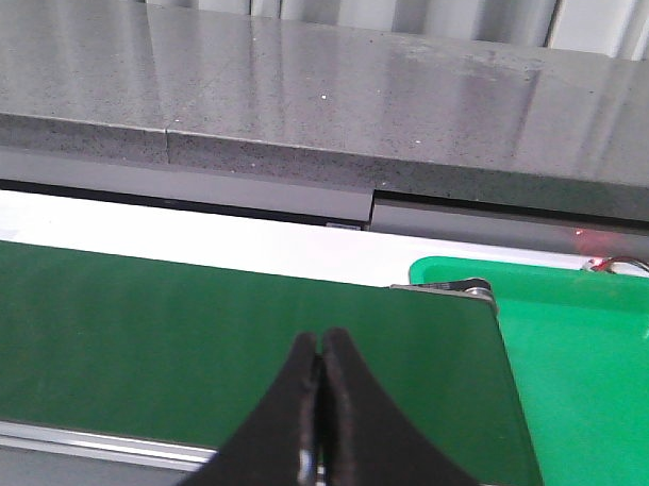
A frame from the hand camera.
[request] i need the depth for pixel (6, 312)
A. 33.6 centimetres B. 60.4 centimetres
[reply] A.
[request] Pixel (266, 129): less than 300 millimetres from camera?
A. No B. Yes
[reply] A.
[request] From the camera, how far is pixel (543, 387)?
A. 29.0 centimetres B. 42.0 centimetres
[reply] B.
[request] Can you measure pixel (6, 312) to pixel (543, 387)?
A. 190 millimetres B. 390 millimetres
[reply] B.
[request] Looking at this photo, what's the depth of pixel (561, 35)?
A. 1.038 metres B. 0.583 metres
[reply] A.
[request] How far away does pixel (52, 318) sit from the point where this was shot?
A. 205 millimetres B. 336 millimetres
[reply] B.
